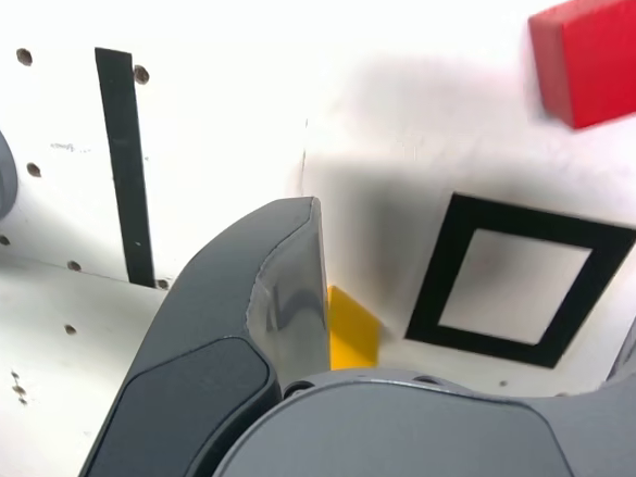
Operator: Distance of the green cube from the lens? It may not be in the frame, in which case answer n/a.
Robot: n/a
Operator: Does pixel [486, 1] sit beyond the 8 cm mark from the camera? Answer yes or no.
Robot: yes
Operator: Which of pixel [603, 2] and the yellow cube is at the front, depth-wise? It may not be in the frame, in which case answer n/a.
Robot: Should be pixel [603, 2].
Operator: Find the strip and give the pixel. It may not be in the frame, in which case answer n/a.
Robot: [123, 164]
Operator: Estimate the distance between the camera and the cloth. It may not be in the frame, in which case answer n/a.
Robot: n/a
